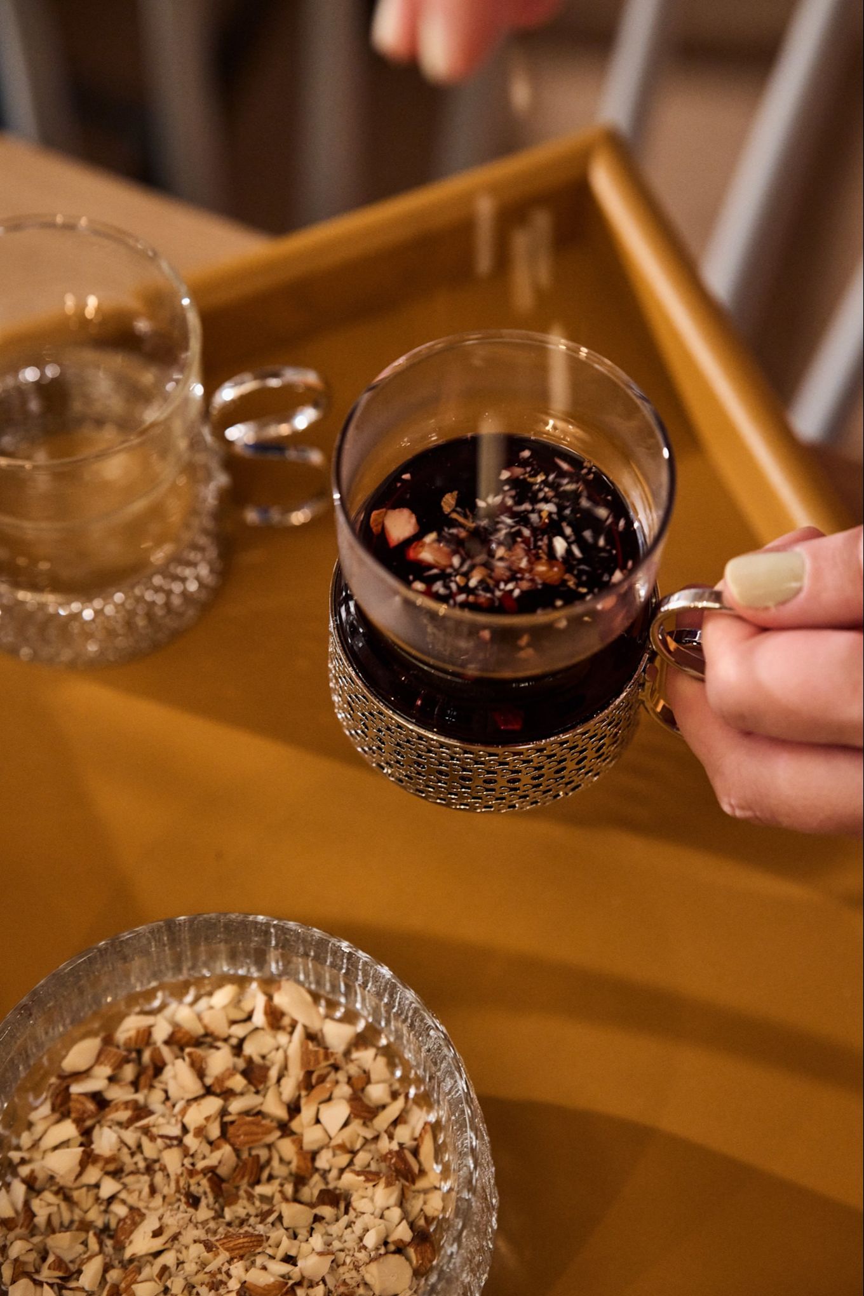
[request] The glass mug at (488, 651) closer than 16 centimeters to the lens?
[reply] no
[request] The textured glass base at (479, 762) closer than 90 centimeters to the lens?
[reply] yes
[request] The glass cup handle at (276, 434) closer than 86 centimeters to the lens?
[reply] yes
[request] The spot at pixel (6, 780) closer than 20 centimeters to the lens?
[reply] no
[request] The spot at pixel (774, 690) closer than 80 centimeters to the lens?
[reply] yes
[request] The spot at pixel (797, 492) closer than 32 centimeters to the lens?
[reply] no
